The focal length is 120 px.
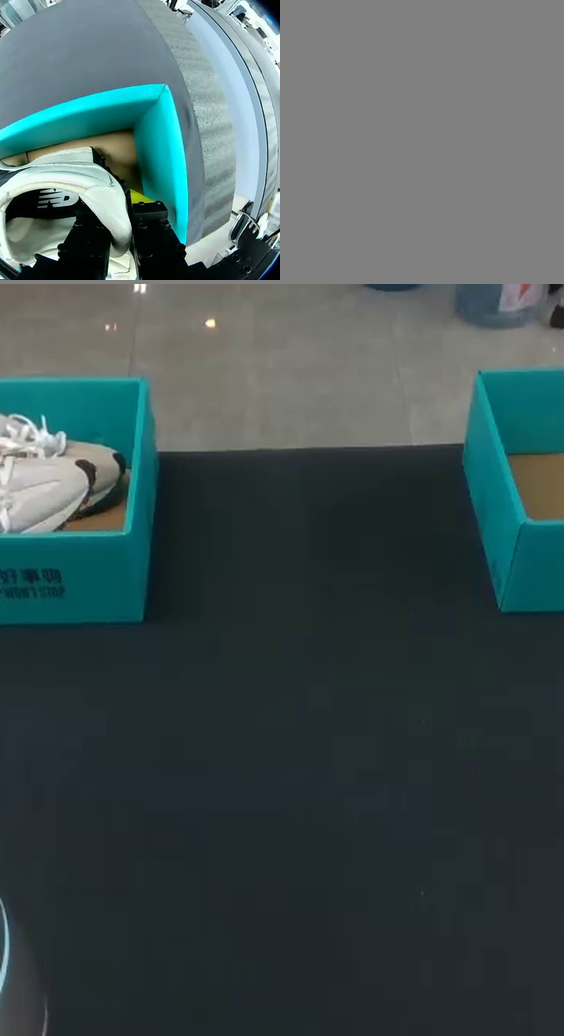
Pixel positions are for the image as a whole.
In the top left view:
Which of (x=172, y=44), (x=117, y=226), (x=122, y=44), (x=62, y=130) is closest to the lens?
(x=117, y=226)

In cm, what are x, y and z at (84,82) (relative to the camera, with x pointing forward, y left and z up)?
(19.0, 9.7, 10.6)

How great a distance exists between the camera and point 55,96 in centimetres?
18.0

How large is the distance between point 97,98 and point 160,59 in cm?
22.5

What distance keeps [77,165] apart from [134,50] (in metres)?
0.245

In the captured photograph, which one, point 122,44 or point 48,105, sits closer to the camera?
point 48,105

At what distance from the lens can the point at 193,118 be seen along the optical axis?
222mm

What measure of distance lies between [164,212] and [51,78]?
28.1 centimetres

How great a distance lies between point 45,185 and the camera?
0.199 feet

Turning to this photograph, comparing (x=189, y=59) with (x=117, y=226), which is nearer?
(x=117, y=226)

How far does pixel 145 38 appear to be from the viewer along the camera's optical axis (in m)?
0.214

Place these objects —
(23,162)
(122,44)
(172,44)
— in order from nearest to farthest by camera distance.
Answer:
(23,162) → (122,44) → (172,44)

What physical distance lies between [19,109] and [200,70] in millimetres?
421

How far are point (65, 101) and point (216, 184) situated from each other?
360 millimetres

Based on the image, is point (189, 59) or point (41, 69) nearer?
point (41, 69)

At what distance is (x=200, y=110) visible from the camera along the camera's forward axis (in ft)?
0.746

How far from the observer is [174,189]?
0.068 metres

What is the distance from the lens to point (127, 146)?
0.633 ft

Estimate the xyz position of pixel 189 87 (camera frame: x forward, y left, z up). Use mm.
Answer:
(224, -105, 108)

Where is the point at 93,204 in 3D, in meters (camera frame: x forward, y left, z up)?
(0.066, 0.028, -0.040)

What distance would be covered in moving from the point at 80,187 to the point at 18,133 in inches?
2.23

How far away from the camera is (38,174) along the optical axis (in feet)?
0.202

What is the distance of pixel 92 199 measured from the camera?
67 mm
